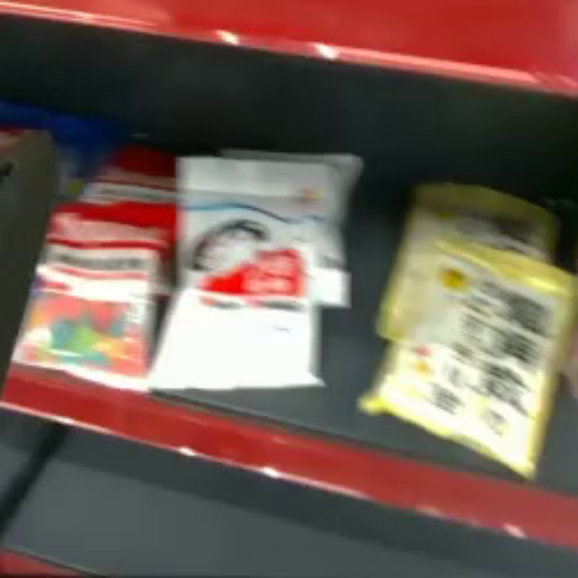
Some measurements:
(1) If a wiper moved leftward across the whole photo, which would it pass later, the white packet seen at (250, 269) or the red-and-white packet seen at (91, 290)?
Solution: the red-and-white packet
(2) A list of the two items meant to run from left to right was accidentally written right to left. Which item heads that mistaken list, the white packet seen at (250, 269) or the red-and-white packet seen at (91, 290)?
Solution: the white packet
